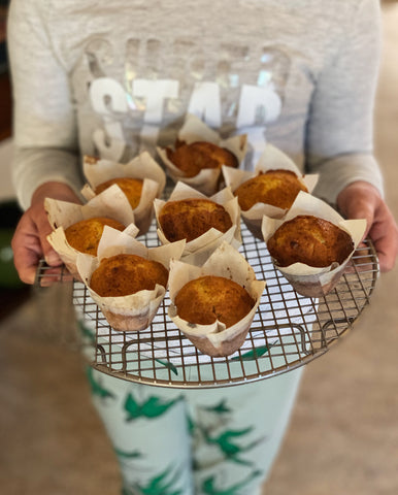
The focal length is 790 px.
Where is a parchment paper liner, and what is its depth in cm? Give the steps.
Pixel: (217, 330)
Edges: (213, 356), (223, 242)
Apparent span = √((223 - 213)² + (356 - 242)²) = 114 px
Real span ≈ 9.5 cm
Depth = focal length · real span / apparent span = 790 · 9.5 / 114 = 65.8 cm
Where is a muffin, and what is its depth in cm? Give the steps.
Pixel: (309, 242)
Edges: (267, 241), (353, 243)
Apparent span = √((353 - 267)² + (243 - 241)²) = 86 px
Real span ≈ 7.4 cm
Depth = focal length · real span / apparent span = 790 · 7.4 / 86 = 68.0 cm
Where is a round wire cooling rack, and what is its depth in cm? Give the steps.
Pixel: (262, 348)
Edges: (86, 354), (367, 304)
Apparent span = √((367 - 86)² + (354 - 304)²) = 285 px
Real span ≈ 23.6 cm
Depth = focal length · real span / apparent span = 790 · 23.6 / 285 = 65.4 cm
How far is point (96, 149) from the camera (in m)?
0.794
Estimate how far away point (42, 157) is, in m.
0.807
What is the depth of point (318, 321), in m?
0.652
